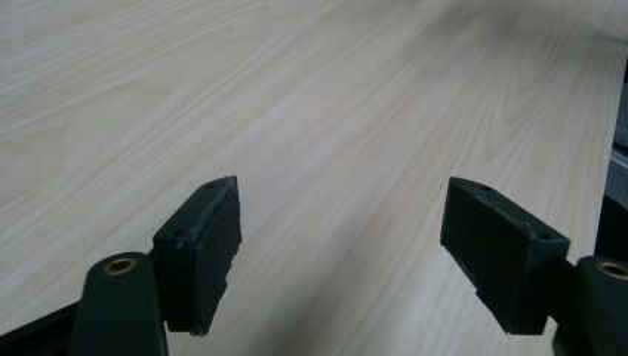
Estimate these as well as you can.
> Between the spot at pixel column 94, row 335 and the spot at pixel column 206, row 177, what's the distance?
(a) 7 inches (b) 4 inches
b
> Estimate the real-world distance between the spot at pixel column 94, row 166 and the spot at pixel column 456, row 165.
(a) 4 inches (b) 16 inches (c) 33 inches (d) 8 inches
d
> Please tell me the depth of the spot at pixel column 94, row 166 as seen from the camera.
(a) 6 inches (b) 4 inches
a
